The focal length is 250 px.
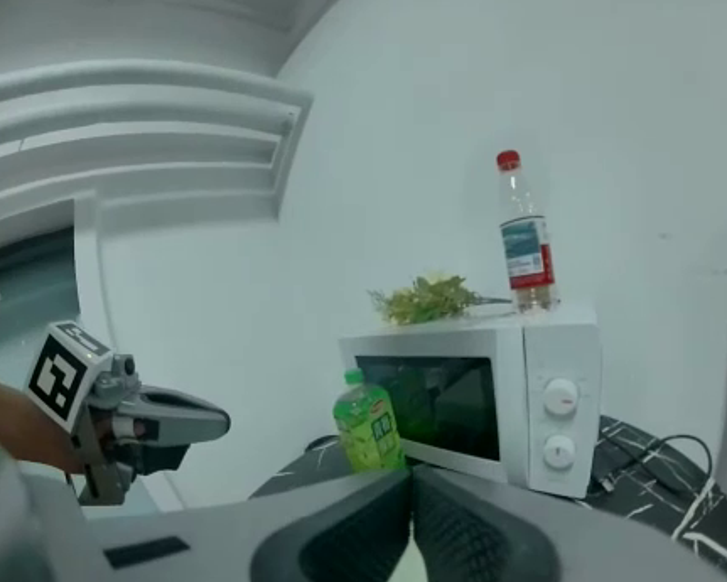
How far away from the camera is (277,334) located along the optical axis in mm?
1410

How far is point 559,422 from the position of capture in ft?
0.688

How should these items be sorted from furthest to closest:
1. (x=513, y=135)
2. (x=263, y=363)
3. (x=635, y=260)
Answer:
(x=263, y=363)
(x=513, y=135)
(x=635, y=260)

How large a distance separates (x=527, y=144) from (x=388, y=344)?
0.561 m

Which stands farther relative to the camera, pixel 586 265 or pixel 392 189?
pixel 392 189

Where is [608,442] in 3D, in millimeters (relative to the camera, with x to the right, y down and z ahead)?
(412, 247, 259)

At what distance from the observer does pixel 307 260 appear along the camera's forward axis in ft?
4.245

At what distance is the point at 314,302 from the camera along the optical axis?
4.262 ft

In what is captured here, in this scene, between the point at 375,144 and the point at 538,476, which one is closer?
the point at 538,476

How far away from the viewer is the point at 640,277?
0.340 m

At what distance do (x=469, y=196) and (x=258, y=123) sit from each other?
119.1 cm

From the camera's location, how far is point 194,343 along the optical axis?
1160 mm

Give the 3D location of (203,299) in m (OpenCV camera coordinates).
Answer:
(-0.797, 0.018, 1.222)

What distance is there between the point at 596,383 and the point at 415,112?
0.849 m

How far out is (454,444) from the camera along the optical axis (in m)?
0.333

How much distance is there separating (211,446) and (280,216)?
1.270 meters

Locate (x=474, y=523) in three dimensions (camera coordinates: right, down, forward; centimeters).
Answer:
(3.0, 6.8, 5.0)

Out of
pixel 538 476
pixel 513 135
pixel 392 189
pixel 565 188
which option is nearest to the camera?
pixel 538 476

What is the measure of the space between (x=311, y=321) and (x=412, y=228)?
0.794 m

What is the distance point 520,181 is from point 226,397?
144.0 cm

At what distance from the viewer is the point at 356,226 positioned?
0.985 m

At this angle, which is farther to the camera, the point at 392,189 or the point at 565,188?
the point at 392,189

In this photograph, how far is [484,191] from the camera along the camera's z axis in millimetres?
594
